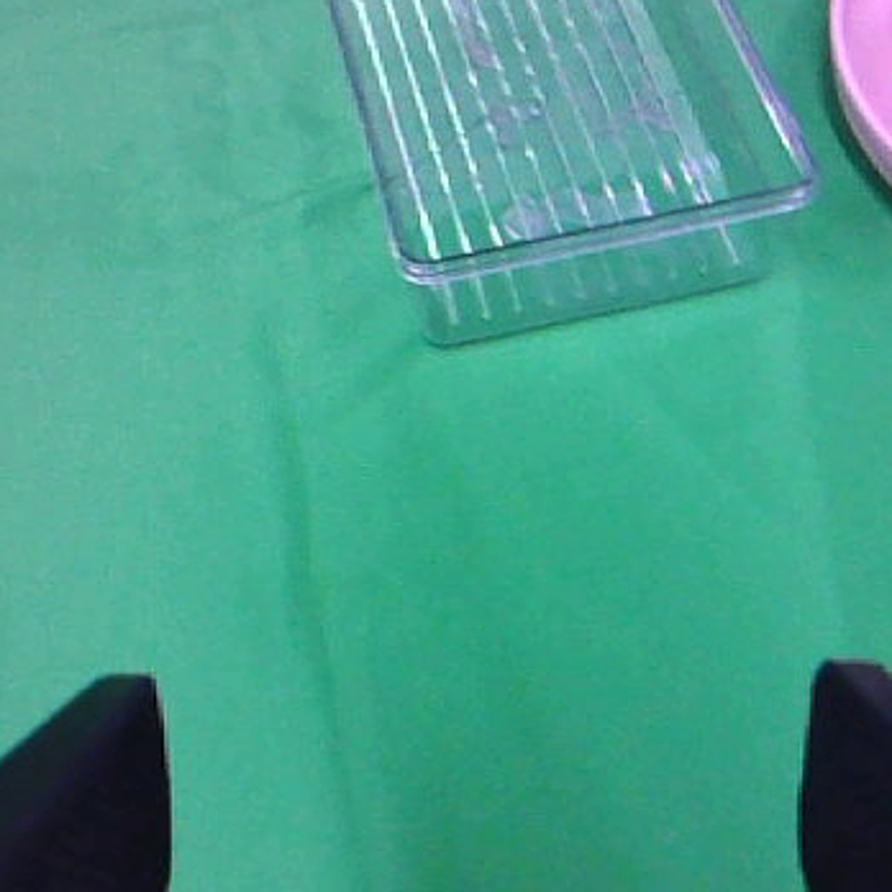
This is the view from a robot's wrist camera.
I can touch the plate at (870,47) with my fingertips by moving 14.9 cm to the right, 3.6 cm up and 38.4 cm forward.
